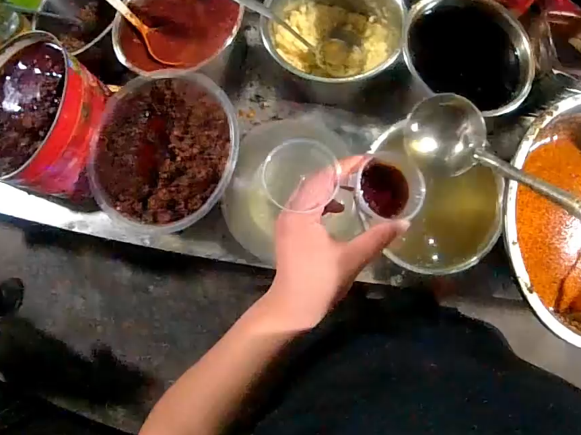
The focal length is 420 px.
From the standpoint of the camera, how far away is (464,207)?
47.9cm

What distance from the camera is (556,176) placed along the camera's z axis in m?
0.442

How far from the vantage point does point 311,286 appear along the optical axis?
30.8 centimetres

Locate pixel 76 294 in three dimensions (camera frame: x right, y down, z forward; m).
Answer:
(-0.844, 0.291, 1.440)

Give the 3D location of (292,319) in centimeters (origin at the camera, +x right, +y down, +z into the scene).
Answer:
(0.0, 7.8, 31.3)

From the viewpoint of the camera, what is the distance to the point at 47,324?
146.7 cm

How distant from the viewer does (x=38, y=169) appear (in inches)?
14.82

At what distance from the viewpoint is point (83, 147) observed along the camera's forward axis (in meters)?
0.408

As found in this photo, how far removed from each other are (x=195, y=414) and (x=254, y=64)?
1.377 ft

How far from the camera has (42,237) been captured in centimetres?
142.3

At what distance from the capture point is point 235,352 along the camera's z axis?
32.4cm

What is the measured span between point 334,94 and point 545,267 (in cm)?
34.3

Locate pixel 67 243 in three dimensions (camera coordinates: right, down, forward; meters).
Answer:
(-0.868, 0.098, 1.425)

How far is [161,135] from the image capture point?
0.418 metres
